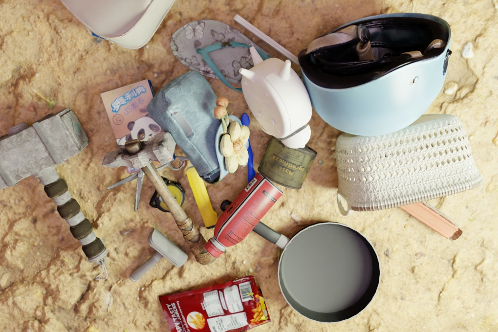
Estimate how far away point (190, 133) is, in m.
0.717
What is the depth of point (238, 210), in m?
0.813
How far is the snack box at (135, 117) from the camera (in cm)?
79.9
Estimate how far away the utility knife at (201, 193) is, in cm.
86.2
